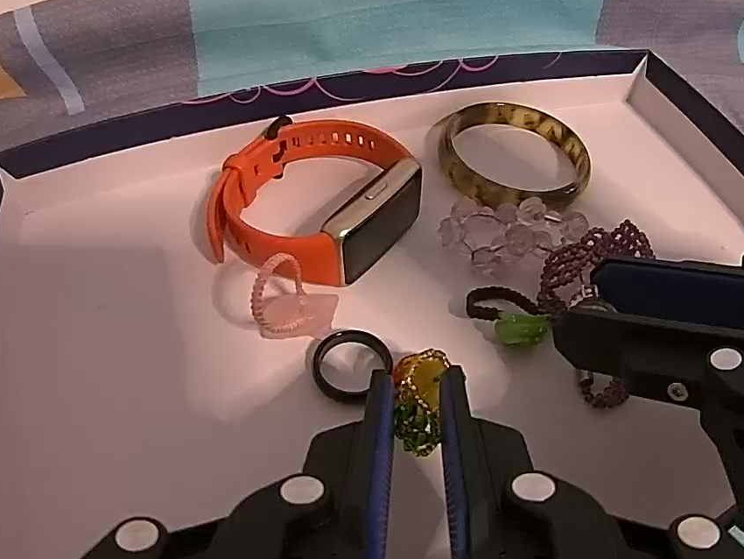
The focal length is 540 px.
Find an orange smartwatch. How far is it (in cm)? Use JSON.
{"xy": [352, 241], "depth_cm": 15.3}
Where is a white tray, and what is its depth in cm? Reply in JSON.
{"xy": [128, 384], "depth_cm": 13.5}
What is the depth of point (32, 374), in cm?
13.1
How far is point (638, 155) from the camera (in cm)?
23.0
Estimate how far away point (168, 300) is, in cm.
15.5
